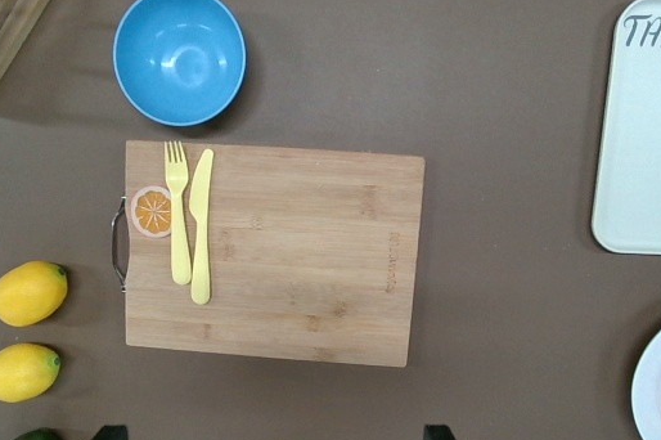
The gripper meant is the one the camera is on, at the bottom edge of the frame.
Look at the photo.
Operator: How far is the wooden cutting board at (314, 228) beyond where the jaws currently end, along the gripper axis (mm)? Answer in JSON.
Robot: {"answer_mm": 389}
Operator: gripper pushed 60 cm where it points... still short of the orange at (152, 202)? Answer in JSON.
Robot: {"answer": false}
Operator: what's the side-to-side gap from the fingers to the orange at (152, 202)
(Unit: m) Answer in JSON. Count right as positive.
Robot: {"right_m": -0.164}
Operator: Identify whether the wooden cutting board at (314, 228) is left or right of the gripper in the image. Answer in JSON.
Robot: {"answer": "right"}
